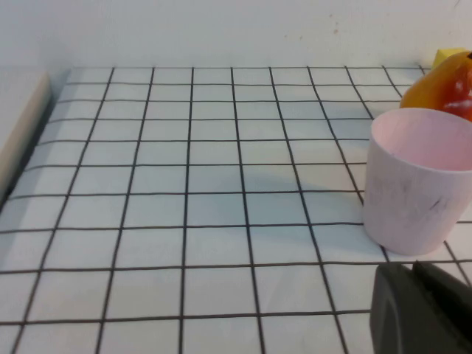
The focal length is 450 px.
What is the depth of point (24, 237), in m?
0.363
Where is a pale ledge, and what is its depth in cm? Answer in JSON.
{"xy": [18, 127], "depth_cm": 50.6}
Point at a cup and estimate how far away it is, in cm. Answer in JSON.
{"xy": [417, 180], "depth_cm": 30.0}
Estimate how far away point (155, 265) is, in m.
0.339
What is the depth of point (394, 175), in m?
0.309
